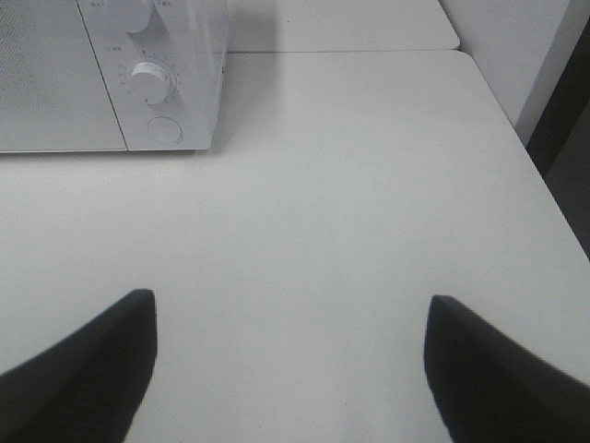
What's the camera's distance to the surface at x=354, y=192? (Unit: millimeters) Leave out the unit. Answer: 488
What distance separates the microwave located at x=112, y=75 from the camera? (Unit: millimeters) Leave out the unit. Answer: 444
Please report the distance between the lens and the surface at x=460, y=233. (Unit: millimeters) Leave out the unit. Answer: 450
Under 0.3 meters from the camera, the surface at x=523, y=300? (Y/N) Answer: N
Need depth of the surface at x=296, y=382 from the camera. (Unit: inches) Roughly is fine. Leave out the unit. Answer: 14
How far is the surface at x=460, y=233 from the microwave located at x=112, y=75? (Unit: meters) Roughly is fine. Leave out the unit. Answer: 0.37
